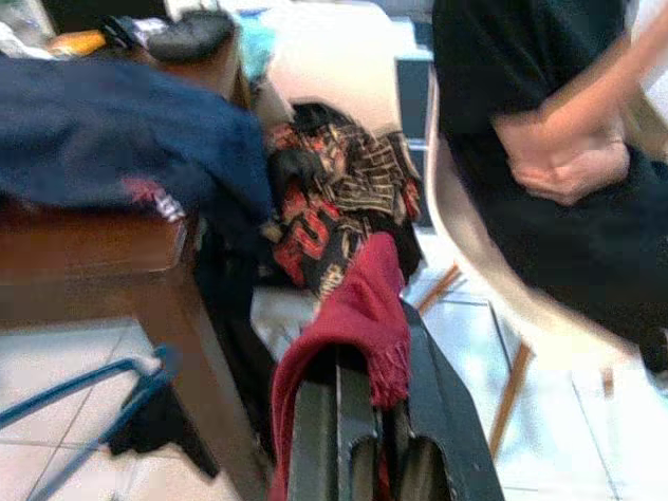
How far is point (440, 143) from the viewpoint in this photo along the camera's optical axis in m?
0.72

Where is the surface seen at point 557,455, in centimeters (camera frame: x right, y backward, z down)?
(43.4, -83.3, 39.7)

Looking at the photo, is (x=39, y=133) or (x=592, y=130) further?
(x=592, y=130)

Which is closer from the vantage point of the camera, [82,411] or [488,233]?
[488,233]

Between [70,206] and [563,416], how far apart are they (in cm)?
95.4

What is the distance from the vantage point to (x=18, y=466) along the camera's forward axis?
0.91 metres

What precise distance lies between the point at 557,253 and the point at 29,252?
1.942 ft

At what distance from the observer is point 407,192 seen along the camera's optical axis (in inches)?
29.44

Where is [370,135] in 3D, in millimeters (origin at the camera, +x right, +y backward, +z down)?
(63, -743, -199)

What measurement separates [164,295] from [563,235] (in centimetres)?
49.7

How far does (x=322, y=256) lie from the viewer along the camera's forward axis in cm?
66.1

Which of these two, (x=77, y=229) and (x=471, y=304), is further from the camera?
(x=471, y=304)

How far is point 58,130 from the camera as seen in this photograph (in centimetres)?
33.2

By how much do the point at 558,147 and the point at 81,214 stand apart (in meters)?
0.54

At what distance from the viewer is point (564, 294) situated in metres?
0.60

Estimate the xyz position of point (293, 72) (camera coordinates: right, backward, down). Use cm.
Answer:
(-7.6, -79.2, -33.0)

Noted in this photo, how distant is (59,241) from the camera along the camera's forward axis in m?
0.32

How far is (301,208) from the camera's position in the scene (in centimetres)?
69.7

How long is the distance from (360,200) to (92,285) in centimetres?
46.0

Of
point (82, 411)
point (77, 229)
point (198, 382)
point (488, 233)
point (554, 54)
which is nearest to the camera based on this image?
point (77, 229)

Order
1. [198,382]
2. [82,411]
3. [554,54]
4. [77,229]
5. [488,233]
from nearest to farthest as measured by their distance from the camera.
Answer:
1. [77,229]
2. [198,382]
3. [554,54]
4. [488,233]
5. [82,411]

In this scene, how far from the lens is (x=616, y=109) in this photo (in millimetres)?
517

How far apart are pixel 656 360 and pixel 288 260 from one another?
1.705ft
